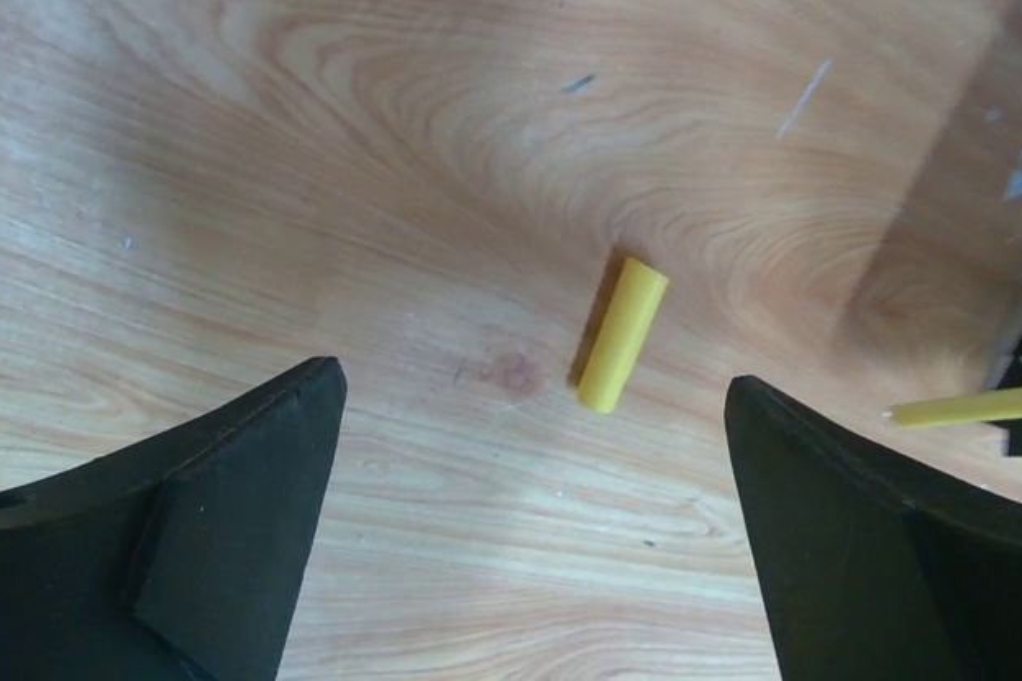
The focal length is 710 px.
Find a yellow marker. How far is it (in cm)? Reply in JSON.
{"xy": [640, 287], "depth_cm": 18.1}
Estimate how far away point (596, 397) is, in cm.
18.8
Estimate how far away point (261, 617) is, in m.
0.108
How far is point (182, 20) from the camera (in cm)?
13.1
